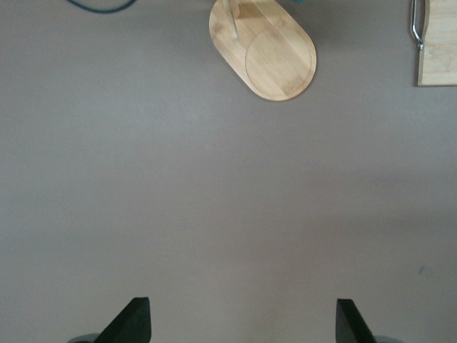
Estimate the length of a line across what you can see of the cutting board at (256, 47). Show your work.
Real size ≈ 13.5 cm
Opposite edges: (233, 68), (291, 18)
Size in the image = sqrt((291 - 233)^2 + (68 - 18)^2) = 77 px
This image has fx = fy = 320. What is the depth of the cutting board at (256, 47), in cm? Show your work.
Depth = focal length * real size / size in the image = 320 * 13.5 / 77 = 56.1 cm
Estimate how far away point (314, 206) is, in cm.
62.5
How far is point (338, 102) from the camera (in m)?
0.586
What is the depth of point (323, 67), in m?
0.576
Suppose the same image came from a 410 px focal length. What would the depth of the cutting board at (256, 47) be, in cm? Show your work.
Depth = focal length * real size / size in the image = 410 * 13.5 / 77 = 71.9 cm
